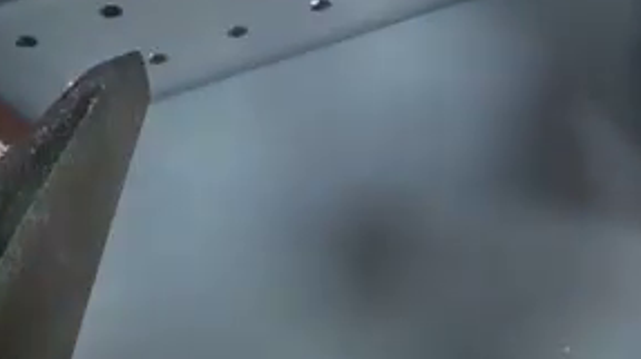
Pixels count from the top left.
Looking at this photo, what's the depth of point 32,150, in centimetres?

10.3cm.

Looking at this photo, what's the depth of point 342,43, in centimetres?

21.9cm.

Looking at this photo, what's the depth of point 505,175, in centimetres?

18.8cm.

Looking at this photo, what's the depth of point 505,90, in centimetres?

19.8cm.

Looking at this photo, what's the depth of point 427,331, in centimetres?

17.8cm.

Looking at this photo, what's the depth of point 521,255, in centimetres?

17.9cm.

